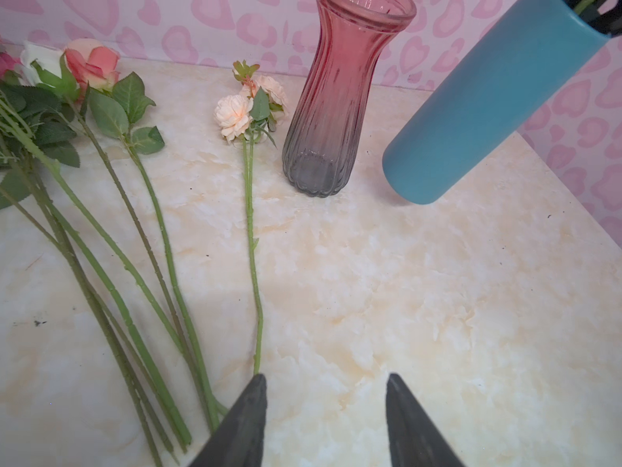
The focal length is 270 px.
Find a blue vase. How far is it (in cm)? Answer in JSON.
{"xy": [538, 43], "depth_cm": 20.2}
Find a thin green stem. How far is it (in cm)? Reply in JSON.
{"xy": [198, 371], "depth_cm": 23.5}
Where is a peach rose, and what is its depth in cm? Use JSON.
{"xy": [90, 60], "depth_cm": 34.4}
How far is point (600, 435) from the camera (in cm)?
30.4
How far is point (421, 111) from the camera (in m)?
0.298
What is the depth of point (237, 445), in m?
0.065
